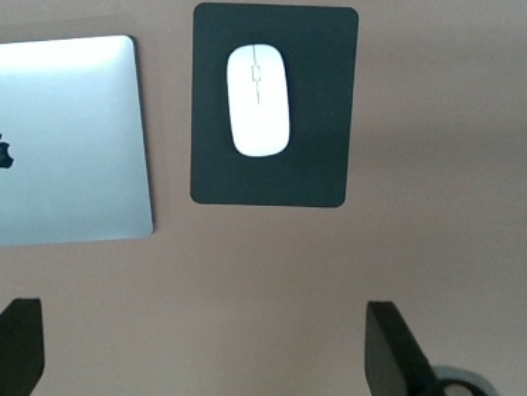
Question: Teleop check — nudging the hand 200 mm forward, would it still be short of the white mouse located at (257,78)? (Y/N)
Answer: Y

Question: Which horizontal and vertical shift centers the end effector on the white mouse located at (257,78)?
Answer: right: 28 mm, then up: 70 mm

